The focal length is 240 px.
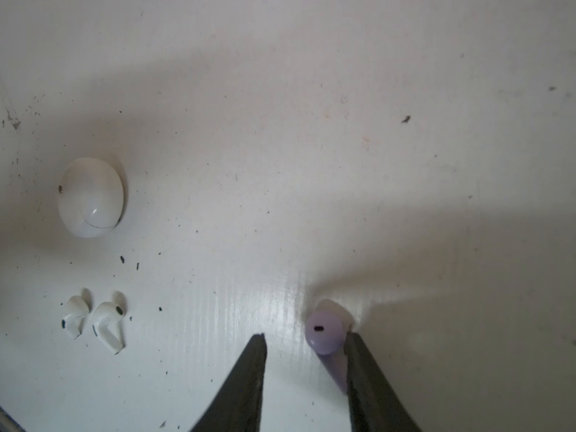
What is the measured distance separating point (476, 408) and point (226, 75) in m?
0.174

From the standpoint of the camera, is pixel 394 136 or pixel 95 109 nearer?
pixel 394 136

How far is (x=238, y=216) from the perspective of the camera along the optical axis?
0.418 ft

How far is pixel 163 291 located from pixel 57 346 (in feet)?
0.453

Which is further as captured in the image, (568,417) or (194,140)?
(194,140)

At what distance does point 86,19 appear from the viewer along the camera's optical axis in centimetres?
19.2

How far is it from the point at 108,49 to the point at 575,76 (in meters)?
0.255

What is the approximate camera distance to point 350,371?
0.278 ft

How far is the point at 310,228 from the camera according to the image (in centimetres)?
11.0

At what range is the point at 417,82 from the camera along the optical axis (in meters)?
0.089

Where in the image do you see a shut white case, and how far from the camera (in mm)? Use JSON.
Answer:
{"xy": [91, 197], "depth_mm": 156}

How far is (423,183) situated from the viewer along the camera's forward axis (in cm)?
8.9

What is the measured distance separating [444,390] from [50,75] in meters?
0.337

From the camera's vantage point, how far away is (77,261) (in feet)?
0.656

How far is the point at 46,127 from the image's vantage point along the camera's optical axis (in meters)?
0.222

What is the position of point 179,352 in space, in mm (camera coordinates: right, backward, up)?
(-63, -150, -75)

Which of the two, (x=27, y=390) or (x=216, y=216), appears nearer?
(x=216, y=216)

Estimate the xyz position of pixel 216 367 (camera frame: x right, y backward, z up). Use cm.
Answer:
(-3.8, -13.8, -7.7)
